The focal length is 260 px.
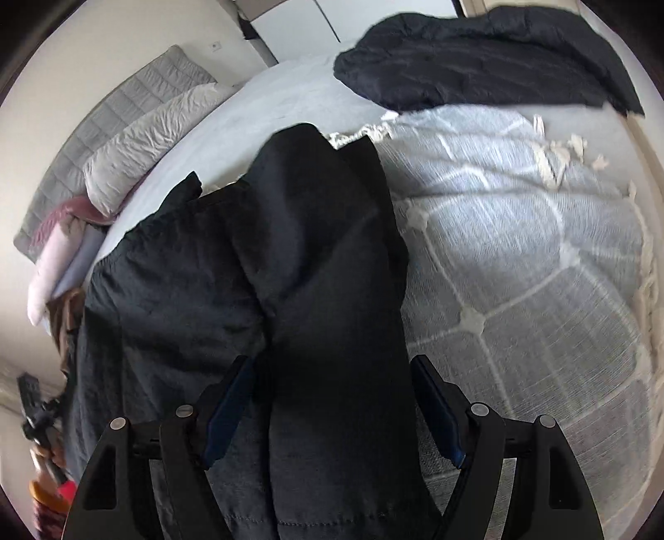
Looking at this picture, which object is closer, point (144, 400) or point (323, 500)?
point (323, 500)

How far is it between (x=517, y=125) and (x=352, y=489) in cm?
27.7

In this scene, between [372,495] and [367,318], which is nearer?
[372,495]

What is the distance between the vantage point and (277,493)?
0.081 meters

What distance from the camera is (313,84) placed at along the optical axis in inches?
18.72

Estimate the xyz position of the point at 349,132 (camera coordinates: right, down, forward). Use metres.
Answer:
(0.021, -0.200, 0.284)

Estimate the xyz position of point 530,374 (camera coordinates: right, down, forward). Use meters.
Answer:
(0.092, 0.040, 0.088)

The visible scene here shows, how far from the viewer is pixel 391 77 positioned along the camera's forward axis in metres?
0.203

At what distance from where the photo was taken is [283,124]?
0.397 meters

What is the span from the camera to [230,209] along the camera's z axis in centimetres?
12.8

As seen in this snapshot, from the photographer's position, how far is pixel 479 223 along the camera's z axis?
125mm

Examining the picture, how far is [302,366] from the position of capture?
0.336ft

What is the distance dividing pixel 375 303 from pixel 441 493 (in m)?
0.094

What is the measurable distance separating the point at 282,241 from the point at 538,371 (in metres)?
0.138

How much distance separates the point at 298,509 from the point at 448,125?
0.946ft

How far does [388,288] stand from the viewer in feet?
0.341

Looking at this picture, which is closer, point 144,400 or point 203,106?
point 144,400

